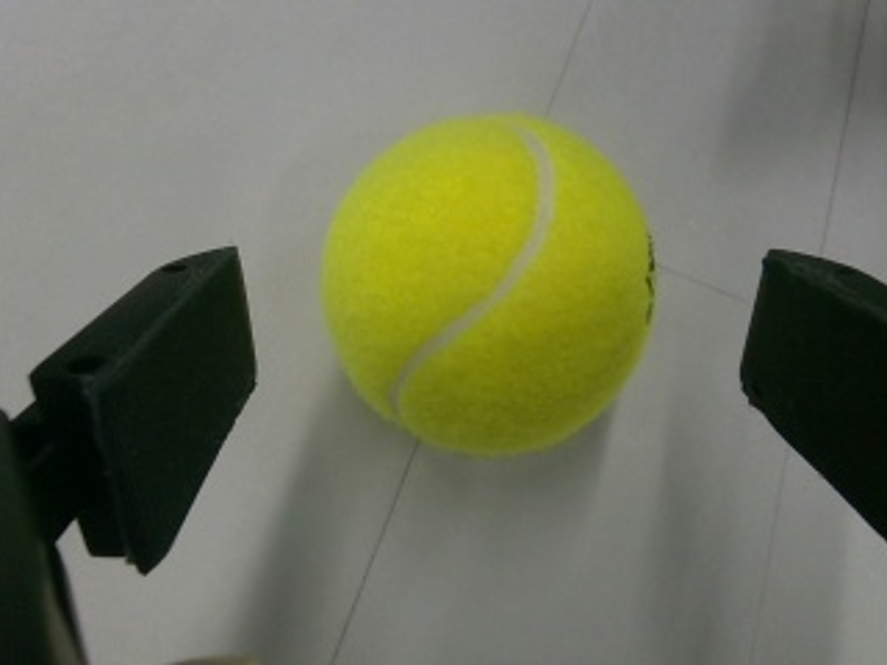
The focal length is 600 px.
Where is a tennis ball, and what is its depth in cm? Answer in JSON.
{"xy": [492, 295], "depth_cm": 9.4}
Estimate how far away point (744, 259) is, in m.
0.178
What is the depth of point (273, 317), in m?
0.149
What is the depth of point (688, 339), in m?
0.166
